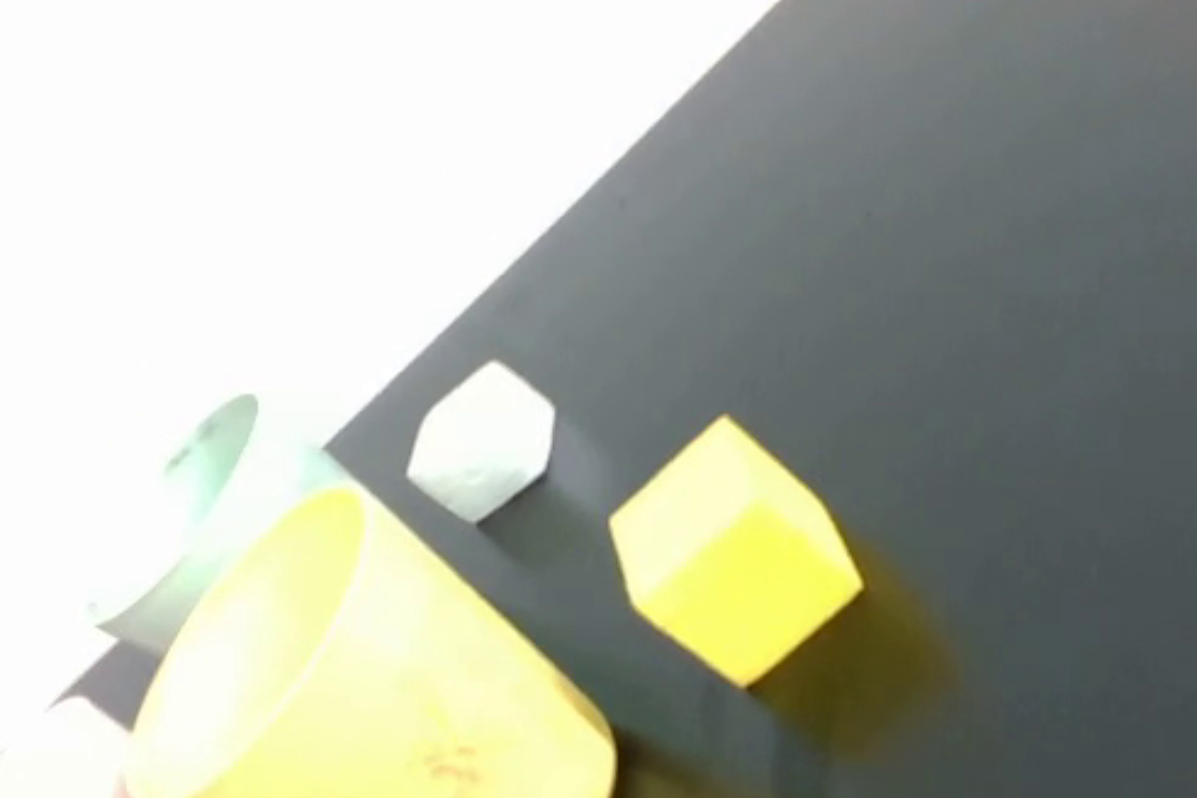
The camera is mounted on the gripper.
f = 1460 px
Does the white block seen at (485, 436) have a width larger than 3.1 cm? (yes/no)
=> yes
Depth-wise, the yellow cup seen at (378, 716) or the white block seen at (485, 436): which comes first?
=> yellow cup
